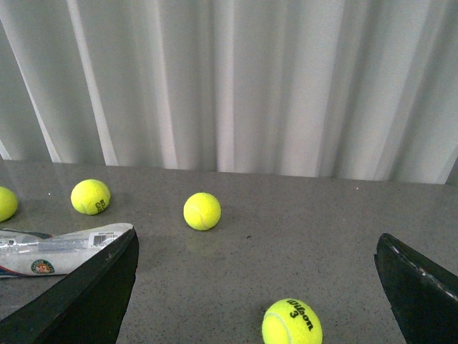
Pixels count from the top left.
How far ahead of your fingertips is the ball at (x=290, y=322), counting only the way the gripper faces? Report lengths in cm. 11.1 cm
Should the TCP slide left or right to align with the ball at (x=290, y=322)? Right
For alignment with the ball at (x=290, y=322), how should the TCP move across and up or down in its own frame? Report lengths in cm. Right by 5.8 cm, then down by 22.2 cm
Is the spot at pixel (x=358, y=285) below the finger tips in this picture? Yes
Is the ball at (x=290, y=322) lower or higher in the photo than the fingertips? Lower
